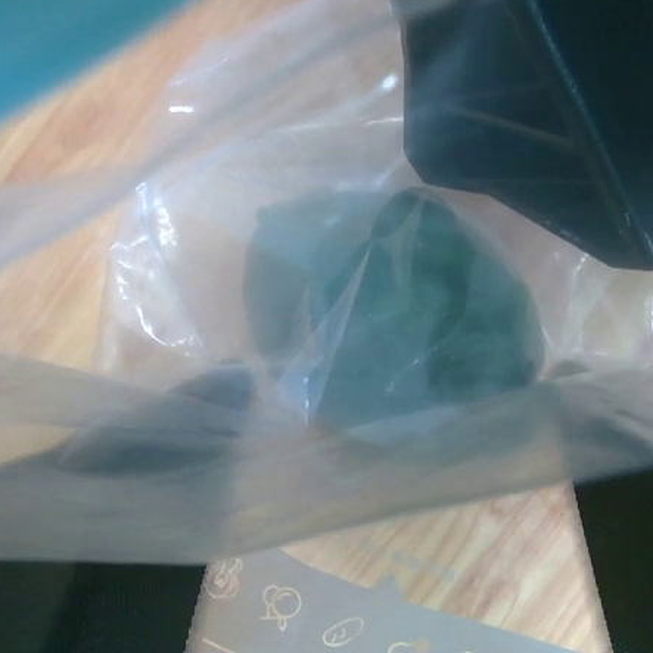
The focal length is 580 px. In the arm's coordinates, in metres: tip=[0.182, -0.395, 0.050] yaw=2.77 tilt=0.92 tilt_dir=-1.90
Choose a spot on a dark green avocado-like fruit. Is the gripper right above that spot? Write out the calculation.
Dark green avocado-like fruit: at (410, 316)
Spot straight below the gripper: (408, 373)
Error right in the picture ≈ 0.000 m
Error up in the picture ≈ 0.018 m
Picture right, in the arm's axes = (cos(yaw), sin(yaw)) = (cos(2.77), sin(2.77)) = (-0.932, 0.363)
Picture up, in the arm's axes = (-sin(yaw), cos(yaw)) = (-0.363, -0.932)
Move = error right · picture right + error up · picture up = 0.000 · (-0.932, 0.363) + 0.018 · (-0.363, -0.932) = (-0.007, -0.017) m
New position = tip + move = (0.182, -0.395) + (-0.007, -0.017) = (0.175, -0.412) m
Length of the move = √((-0.007)² + (-0.017)²) = 0.018 m
Lined up (within 0.02 m)? 0.018 < 0.02, so yes
